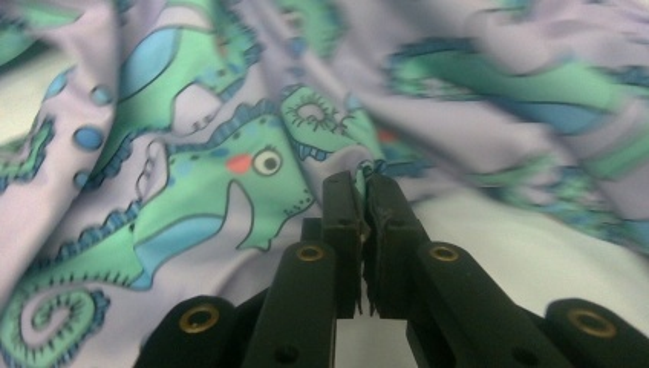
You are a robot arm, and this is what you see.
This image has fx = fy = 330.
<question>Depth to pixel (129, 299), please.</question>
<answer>8.6 cm.</answer>
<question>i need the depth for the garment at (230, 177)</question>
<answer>Roughly 9.8 cm from the viewpoint.</answer>
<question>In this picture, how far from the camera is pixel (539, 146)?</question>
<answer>About 10.5 cm from the camera.</answer>
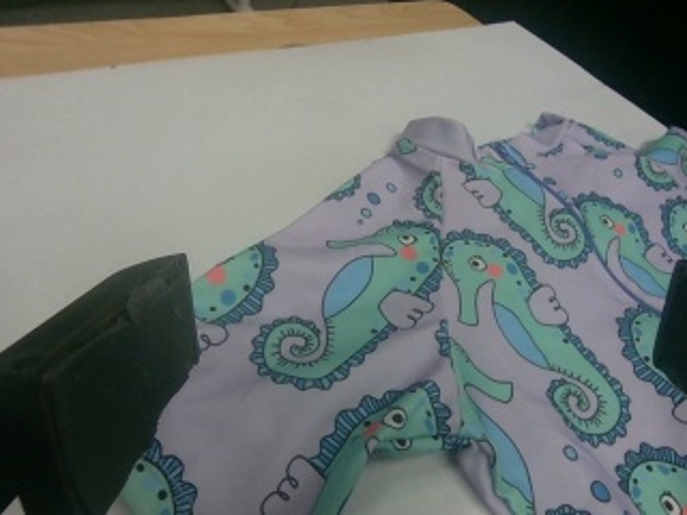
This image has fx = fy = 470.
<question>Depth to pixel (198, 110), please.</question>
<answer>28.9 cm.</answer>
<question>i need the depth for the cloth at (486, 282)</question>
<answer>Roughly 22.9 cm from the viewpoint.</answer>
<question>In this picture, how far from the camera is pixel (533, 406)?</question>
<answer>About 19.7 cm from the camera.</answer>
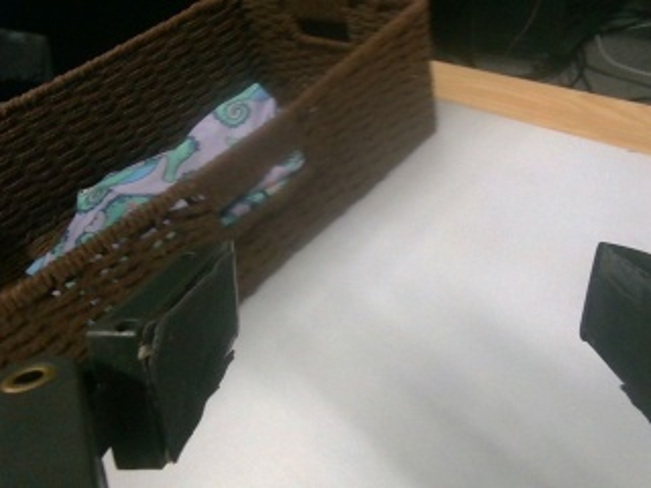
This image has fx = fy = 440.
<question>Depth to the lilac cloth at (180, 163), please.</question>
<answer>42.4 cm.</answer>
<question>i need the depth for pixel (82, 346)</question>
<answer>Roughly 26.4 cm from the viewpoint.</answer>
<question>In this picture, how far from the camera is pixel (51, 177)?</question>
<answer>About 45.3 cm from the camera.</answer>
